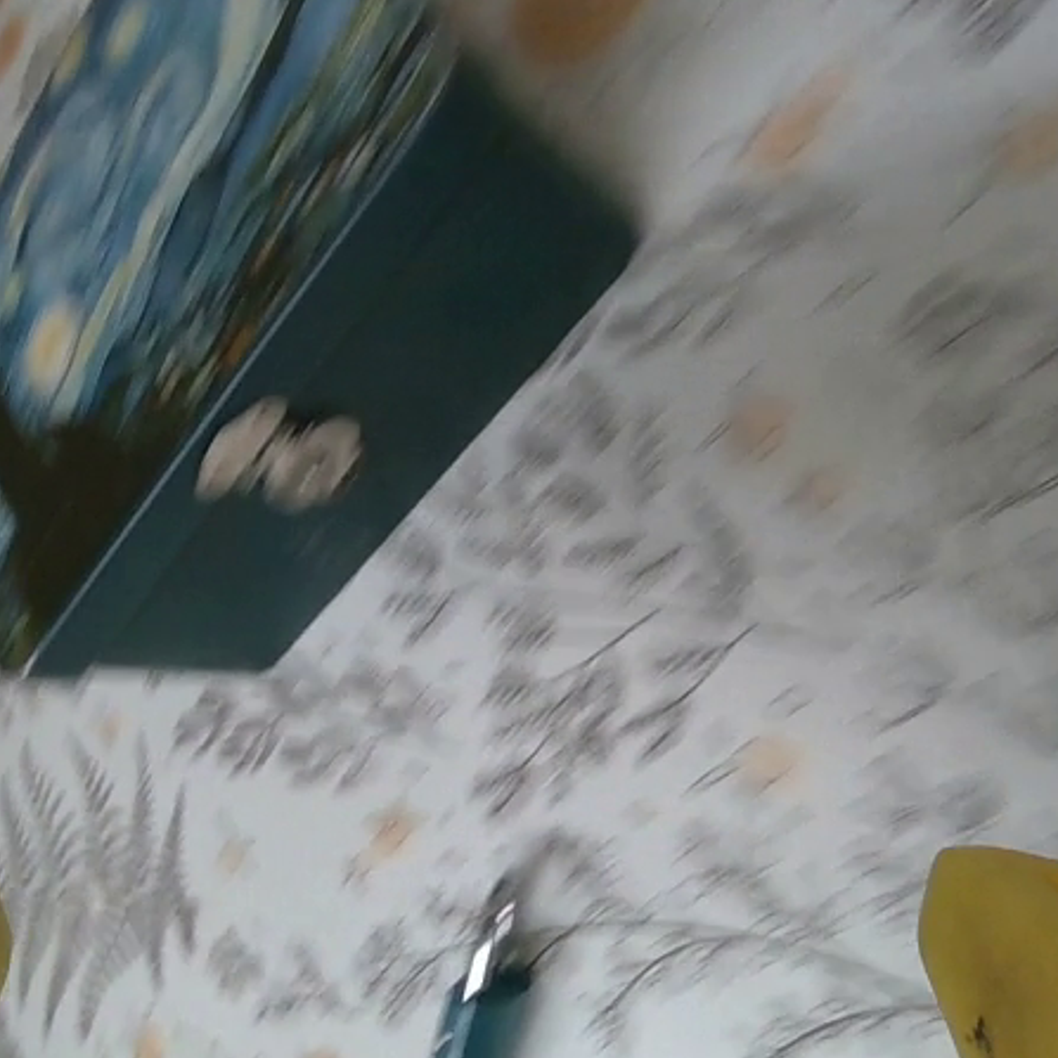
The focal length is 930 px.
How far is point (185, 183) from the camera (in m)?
0.193
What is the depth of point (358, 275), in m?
0.173
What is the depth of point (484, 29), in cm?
25.0
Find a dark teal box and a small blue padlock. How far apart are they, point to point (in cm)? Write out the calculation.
Dark teal box: pixel (252, 285), depth ≈ 17.6 cm
Small blue padlock: pixel (474, 1054), depth ≈ 18.9 cm
Offset in the image plane ≈ 16.0 cm
Depth offset = 18.9 - 17.6 = 1.3 cm
Straight-line distance = √(offset in the image plane² + depth offset²) = √(16.0² + 1.3²) = 16.1 cm
